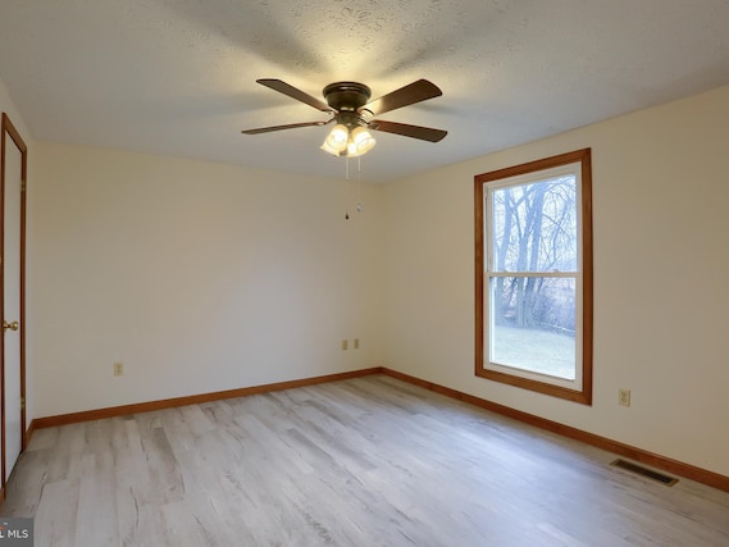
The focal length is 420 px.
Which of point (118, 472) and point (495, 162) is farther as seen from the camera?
point (495, 162)

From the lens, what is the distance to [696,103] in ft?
8.58

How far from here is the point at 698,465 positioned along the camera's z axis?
8.58 feet

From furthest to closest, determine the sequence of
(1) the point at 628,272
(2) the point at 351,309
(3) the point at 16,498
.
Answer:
(2) the point at 351,309
(1) the point at 628,272
(3) the point at 16,498

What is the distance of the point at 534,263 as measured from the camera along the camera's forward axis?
3.58m

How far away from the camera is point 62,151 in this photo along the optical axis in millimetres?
3424

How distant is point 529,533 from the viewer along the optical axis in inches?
82.5

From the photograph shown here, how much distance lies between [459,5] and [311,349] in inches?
146

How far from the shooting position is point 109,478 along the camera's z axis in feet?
8.40

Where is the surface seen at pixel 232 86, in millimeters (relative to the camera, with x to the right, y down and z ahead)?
(-761, -1076, 2391)

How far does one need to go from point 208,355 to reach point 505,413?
2.85 metres

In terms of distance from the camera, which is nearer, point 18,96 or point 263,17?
point 263,17

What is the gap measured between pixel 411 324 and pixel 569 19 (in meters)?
3.46

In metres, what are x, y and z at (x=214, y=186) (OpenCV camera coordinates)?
(-1.48, -0.86, 4.10)

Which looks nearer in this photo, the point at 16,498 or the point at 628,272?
the point at 16,498

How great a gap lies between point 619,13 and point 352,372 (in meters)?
4.15

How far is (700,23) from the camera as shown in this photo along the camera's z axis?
6.05ft

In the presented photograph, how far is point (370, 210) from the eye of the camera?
5163 millimetres

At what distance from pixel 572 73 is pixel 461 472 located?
2458 mm

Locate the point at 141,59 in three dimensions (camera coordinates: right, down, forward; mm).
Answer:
(-1126, -1079, 2085)

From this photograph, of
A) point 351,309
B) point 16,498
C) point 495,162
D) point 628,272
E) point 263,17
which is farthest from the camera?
point 351,309

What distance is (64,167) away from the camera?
3.44 metres

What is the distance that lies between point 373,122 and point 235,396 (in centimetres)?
309
